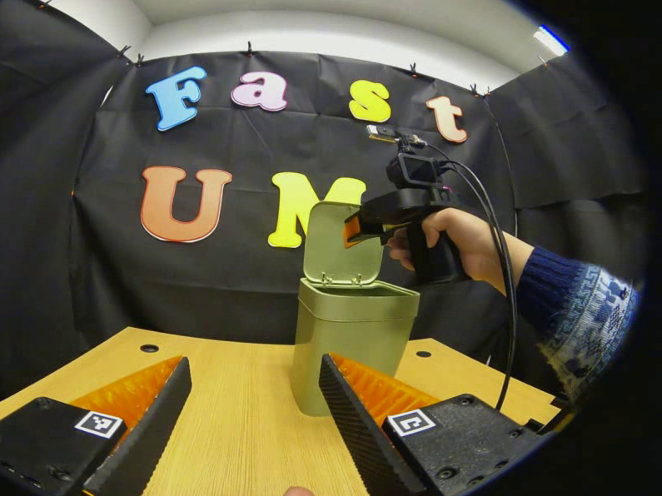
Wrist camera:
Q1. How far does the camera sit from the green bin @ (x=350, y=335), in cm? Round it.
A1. 38

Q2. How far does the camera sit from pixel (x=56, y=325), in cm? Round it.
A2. 43

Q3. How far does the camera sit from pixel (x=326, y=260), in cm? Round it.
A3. 54

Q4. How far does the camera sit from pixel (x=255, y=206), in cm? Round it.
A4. 80

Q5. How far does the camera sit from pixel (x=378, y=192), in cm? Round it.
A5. 92

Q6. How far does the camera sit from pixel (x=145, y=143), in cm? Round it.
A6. 64

